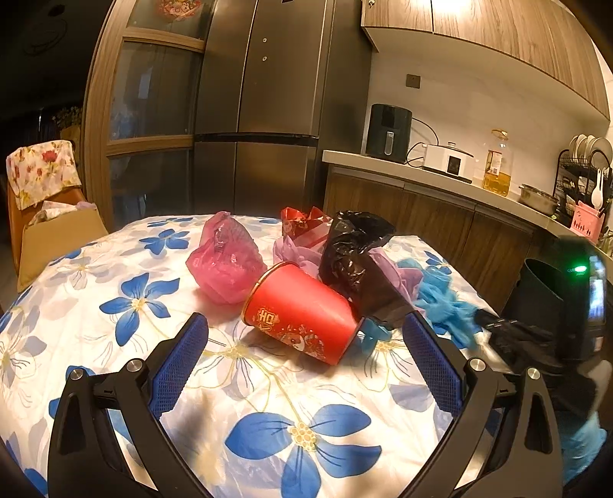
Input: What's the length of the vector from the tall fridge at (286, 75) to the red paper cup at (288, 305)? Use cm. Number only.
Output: 91.3
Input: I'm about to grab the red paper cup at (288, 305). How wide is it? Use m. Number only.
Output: 0.058
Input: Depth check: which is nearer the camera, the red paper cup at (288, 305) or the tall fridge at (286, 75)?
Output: red paper cup
